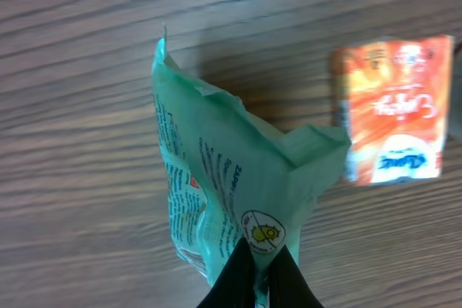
Input: Tell me the width of the orange carton in the real world. Use centimeters. Digits only.
Output: 5.4
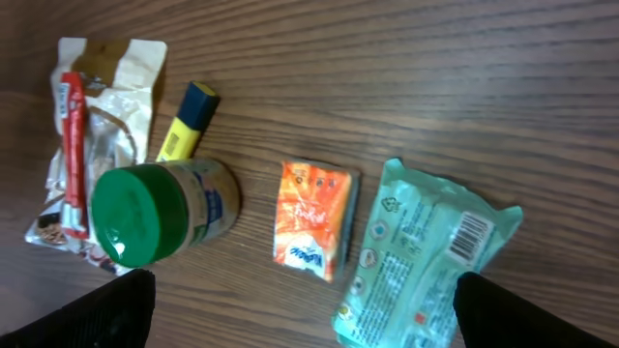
Input: Tell me the width of the green-lidded jar in the real world. Use centimeters. Digits only.
Output: 6.0
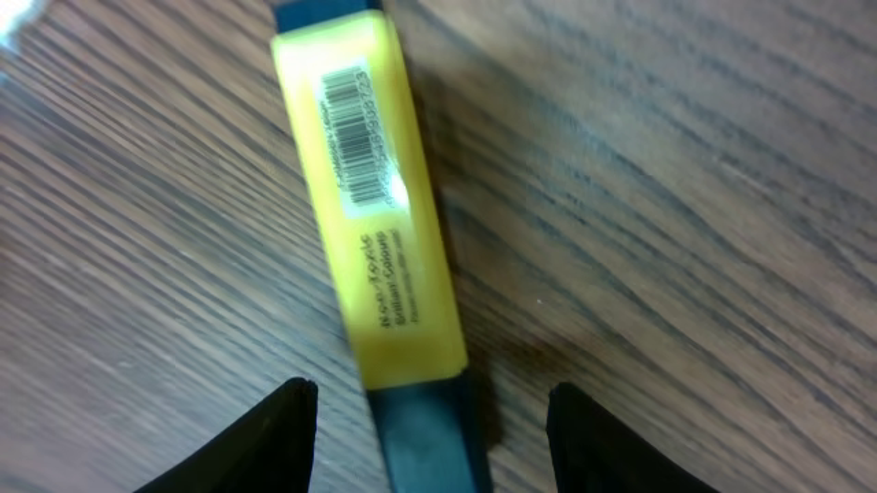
Input: Tell me the width of the white barcode label in the real world. Use centimeters. Digits only.
Output: 1.1
